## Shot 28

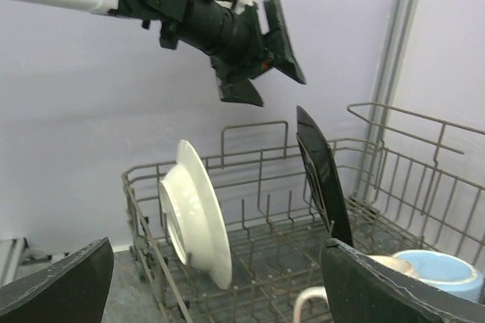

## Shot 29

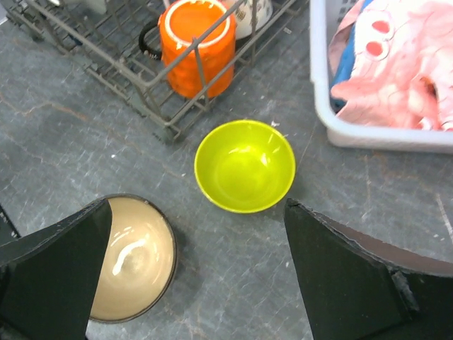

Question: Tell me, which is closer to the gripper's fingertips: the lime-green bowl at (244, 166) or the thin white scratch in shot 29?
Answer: The lime-green bowl

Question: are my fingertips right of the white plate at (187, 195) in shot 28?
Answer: Yep

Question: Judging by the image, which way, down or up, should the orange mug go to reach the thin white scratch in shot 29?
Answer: Down

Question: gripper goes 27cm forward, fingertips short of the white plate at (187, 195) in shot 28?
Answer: Nope

